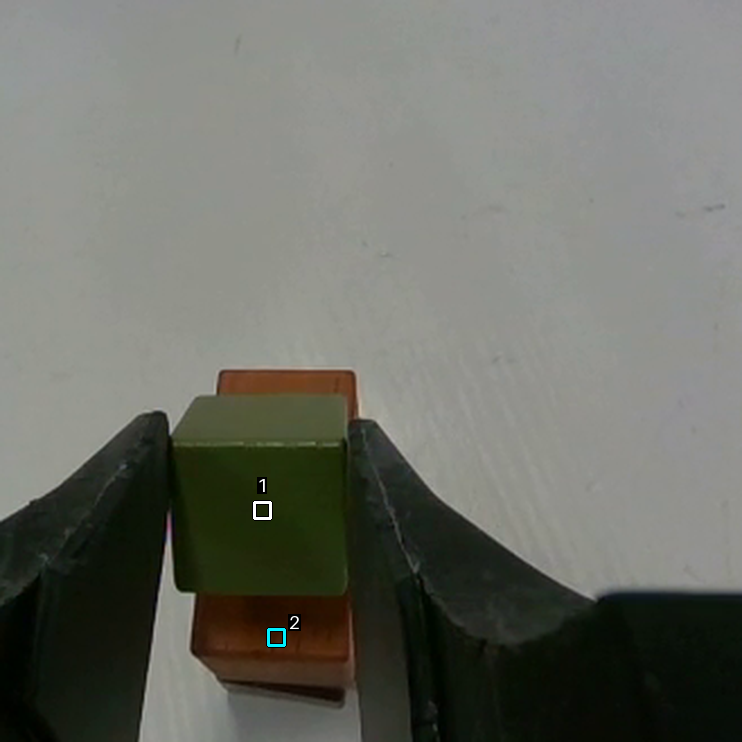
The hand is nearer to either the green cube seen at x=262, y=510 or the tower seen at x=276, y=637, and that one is the green cube.
